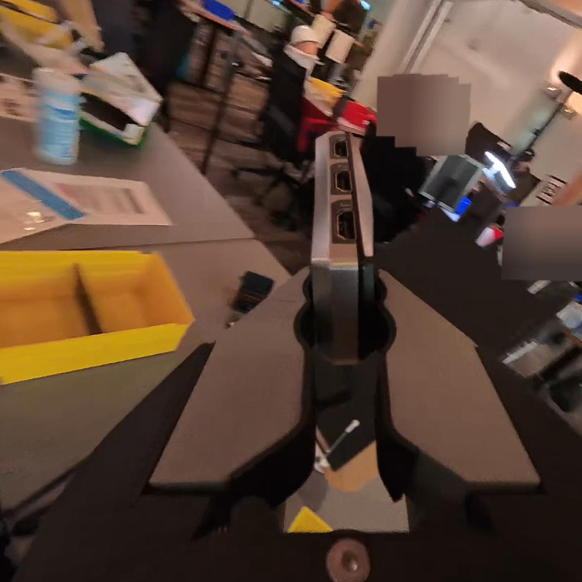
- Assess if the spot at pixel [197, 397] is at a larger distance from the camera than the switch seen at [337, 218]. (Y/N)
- N
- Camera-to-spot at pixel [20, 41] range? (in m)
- ~1.554 meters
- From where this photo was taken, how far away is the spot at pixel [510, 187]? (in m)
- ~2.517 meters
